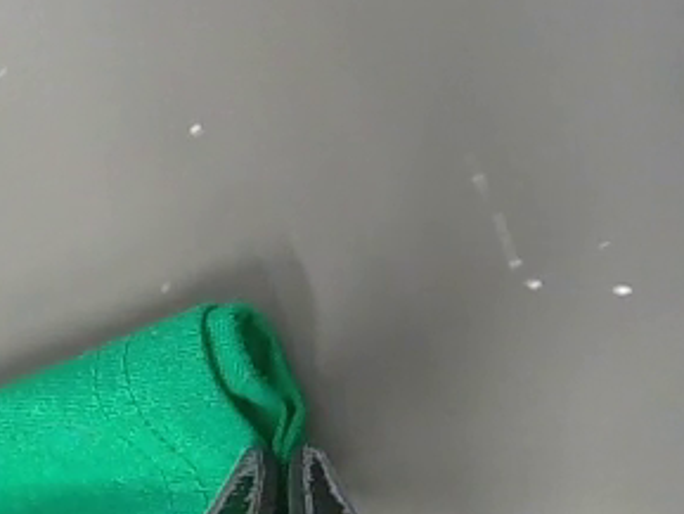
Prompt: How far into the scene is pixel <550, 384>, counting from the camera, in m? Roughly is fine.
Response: Estimated at 0.13 metres.

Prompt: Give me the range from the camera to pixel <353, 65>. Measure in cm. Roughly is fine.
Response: 13 centimetres, roughly.

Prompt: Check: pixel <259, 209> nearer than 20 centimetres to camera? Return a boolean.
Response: true

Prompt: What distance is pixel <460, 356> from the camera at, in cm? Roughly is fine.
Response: It's 14 centimetres away.

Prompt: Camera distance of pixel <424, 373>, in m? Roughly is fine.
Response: About 0.14 metres.

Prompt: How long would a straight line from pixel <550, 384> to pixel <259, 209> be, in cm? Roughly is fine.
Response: About 5 centimetres apart.

